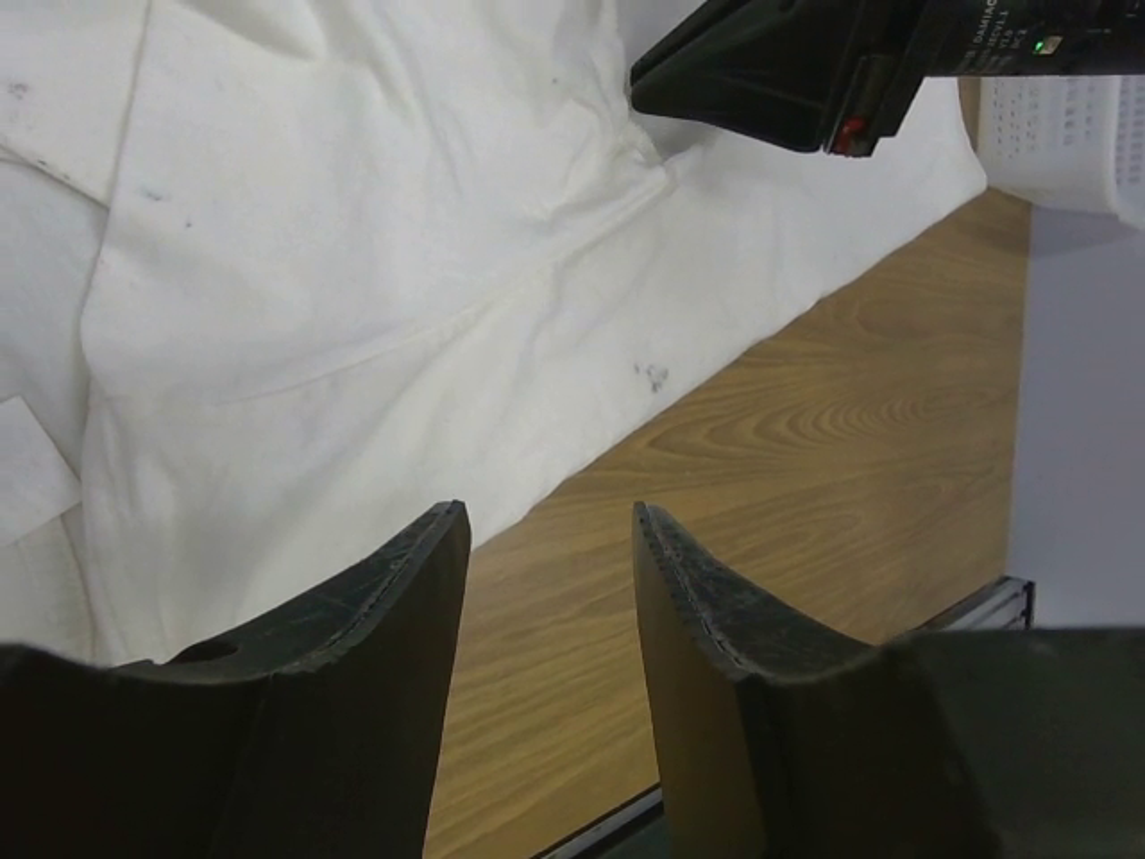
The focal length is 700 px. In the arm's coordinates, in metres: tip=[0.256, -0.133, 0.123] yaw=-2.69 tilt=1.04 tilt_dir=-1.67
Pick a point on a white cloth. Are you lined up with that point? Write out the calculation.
White cloth: pixel (407, 272)
Going straight down, the gripper lands at: (336, 474)
Gap right in the picture ≈ 0.027 m
Gap up in the picture ≈ 0.069 m
Picture right, in the arm's axes = (cos(yaw), sin(yaw)) = (cos(-2.69), sin(-2.69)) = (-0.900, -0.436)
Picture up, in the arm's axes = (-sin(yaw), cos(yaw)) = (0.436, -0.900)
Move = gap right × picture right + gap up × picture up = 0.027 × (-0.900, -0.436) + 0.069 × (0.436, -0.900) = (0.006, -0.074) m
Goal = tip + move = (0.256, -0.133) + (0.006, -0.074) = (0.262, -0.207) m
Length of the move = √(0.006² + (-0.074)²) = 0.074 m
Lined up (within 0.02 m)? 0.074 ≥ 0.02, so no
